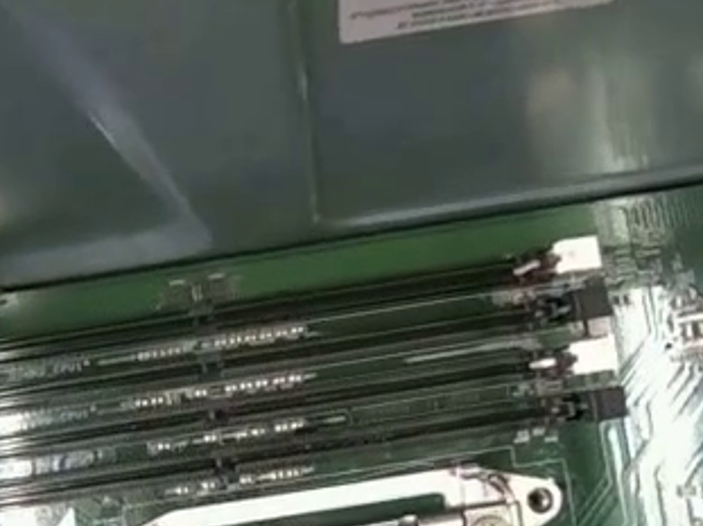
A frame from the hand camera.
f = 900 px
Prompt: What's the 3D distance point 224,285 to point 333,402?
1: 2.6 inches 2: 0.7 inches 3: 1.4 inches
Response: 3: 1.4 inches

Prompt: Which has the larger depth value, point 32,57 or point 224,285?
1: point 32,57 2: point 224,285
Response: 2: point 224,285

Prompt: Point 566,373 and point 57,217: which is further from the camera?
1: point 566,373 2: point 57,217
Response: 1: point 566,373

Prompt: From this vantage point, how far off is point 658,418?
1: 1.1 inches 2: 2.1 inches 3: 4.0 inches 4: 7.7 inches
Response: 4: 7.7 inches

